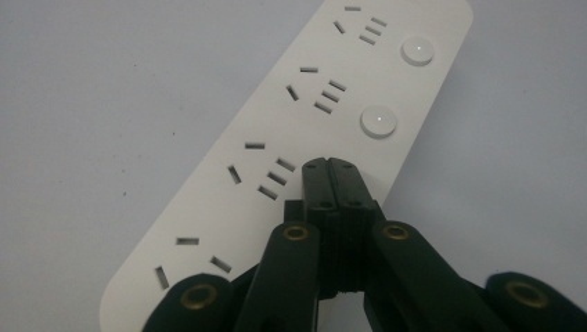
What's the distance from my viewpoint to the power strip @ (277, 125), in centimetres? Format: JSON
Answer: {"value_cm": 11.8}
The switch button @ (378, 122) closer than 6.7 cm to the lens? Format: JSON
Answer: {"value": false}
depth check: point (17, 20) vs point (355, 299), which is farther
Format: JSON
Answer: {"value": "point (17, 20)"}
